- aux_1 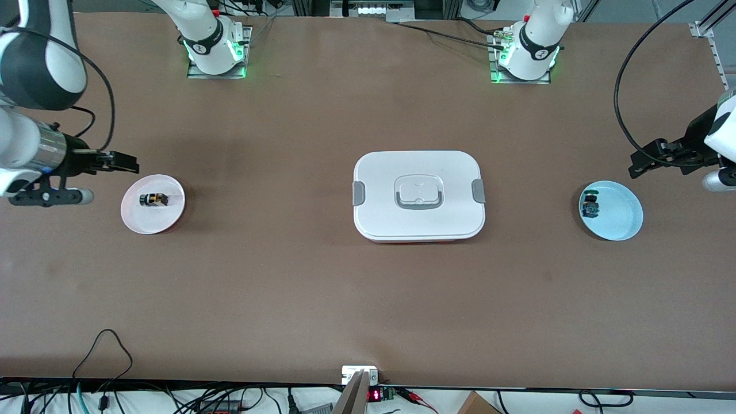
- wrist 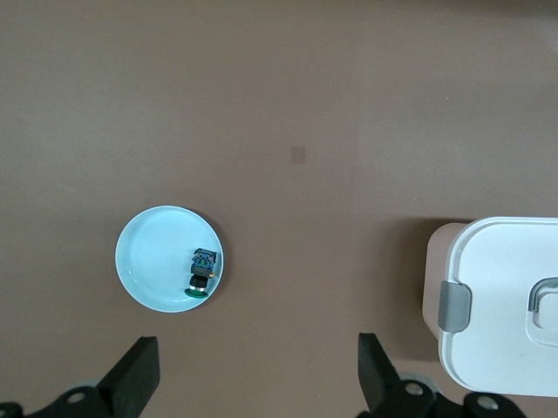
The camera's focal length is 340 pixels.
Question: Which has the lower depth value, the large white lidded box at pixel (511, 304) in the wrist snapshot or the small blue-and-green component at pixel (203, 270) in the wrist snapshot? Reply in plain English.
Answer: Going with the large white lidded box.

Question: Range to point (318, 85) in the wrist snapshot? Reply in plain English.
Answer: Estimated at 0.561 meters.

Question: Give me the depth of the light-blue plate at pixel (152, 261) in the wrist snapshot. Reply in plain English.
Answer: 0.588 meters from the camera.

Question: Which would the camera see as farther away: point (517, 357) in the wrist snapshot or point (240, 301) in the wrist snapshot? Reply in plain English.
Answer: Point (240, 301) in the wrist snapshot, by depth.

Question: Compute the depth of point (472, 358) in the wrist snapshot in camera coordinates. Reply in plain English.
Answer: About 0.437 meters from the camera.

